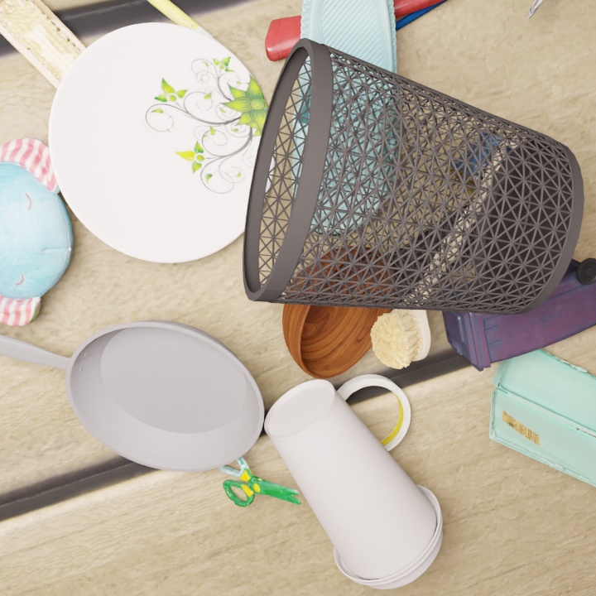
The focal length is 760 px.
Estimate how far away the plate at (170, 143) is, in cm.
75.4
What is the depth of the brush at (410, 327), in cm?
80.1
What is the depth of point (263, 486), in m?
0.807
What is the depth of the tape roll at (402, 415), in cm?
87.4
